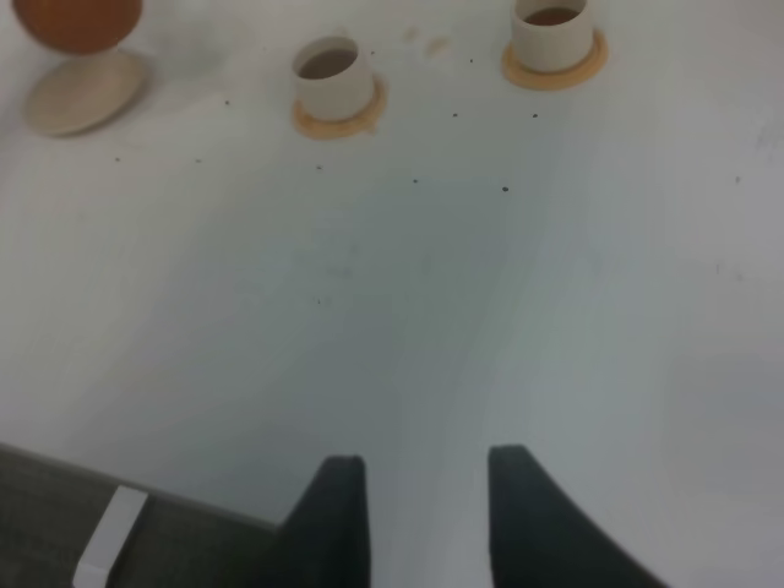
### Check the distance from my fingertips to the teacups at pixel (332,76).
0.448 metres.

